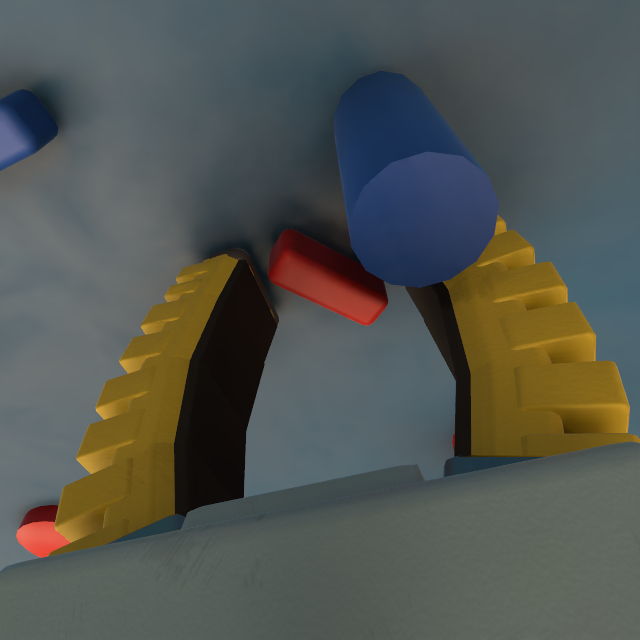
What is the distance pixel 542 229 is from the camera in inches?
5.53

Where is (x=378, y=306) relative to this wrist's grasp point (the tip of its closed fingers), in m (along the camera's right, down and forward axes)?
(0.014, 0.010, -0.004)

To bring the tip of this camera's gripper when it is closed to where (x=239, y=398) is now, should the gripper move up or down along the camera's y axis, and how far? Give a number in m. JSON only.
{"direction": "down", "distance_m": 0.033}

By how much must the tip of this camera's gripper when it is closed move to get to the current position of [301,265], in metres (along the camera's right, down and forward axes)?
(-0.007, -0.001, -0.012)

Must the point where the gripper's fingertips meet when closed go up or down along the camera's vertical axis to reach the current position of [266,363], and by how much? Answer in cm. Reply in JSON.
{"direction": "down", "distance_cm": 2.9}

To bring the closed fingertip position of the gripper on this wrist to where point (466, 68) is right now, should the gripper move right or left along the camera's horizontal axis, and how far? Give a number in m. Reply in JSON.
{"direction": "right", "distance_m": 0.032}

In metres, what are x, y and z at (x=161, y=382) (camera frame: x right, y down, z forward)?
(-0.032, 0.013, 0.098)

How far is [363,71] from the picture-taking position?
0.372 feet

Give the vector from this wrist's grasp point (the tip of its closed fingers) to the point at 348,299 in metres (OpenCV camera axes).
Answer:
(0.006, 0.008, -0.005)

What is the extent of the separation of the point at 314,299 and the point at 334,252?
0.051ft

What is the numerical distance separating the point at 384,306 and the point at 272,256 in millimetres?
35

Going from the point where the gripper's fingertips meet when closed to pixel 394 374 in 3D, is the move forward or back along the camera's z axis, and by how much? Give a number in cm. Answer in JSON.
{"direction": "forward", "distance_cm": 3.6}

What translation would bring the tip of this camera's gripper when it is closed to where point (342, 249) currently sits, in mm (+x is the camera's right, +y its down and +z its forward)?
(4, -7, 3)

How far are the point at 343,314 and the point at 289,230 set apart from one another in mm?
28

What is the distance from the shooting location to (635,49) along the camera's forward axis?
0.112 meters

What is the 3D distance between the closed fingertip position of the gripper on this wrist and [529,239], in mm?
60

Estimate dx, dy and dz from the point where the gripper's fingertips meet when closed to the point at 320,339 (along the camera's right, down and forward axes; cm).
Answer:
(-0.2, 2.0, 2.5)

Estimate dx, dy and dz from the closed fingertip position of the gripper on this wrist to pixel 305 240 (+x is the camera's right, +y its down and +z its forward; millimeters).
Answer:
(-6, -9, -5)

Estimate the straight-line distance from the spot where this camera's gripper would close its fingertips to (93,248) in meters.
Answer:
0.069

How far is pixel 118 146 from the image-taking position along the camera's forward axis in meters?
0.123
